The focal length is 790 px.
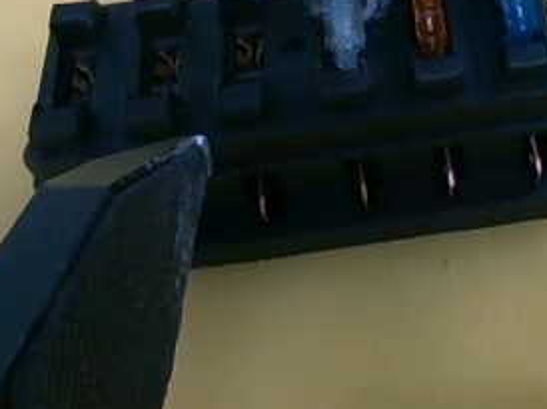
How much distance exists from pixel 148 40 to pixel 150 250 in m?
0.067

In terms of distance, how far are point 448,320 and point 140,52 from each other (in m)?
0.070

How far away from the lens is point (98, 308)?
0.241 ft

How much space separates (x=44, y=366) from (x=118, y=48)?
8.7cm

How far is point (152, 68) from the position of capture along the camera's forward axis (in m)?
0.141

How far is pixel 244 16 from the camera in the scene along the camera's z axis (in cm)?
13.9

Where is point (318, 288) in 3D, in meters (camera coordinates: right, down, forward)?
(0.008, 0.014, 0.142)

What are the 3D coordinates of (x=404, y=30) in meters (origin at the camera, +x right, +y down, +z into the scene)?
(0.021, -0.029, 0.128)

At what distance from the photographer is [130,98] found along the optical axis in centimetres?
13.4

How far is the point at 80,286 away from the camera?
0.231 ft

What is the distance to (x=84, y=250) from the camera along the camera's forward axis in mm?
71

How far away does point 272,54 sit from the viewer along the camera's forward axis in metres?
0.133

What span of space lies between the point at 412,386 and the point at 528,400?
0.018 m

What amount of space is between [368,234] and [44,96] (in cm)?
6.0

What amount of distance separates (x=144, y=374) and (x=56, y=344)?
2.0 centimetres

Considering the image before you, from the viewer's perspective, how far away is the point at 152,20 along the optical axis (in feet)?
0.463

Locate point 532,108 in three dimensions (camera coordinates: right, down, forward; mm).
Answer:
(41, -15, 120)

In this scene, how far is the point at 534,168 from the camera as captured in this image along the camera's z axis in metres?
0.129
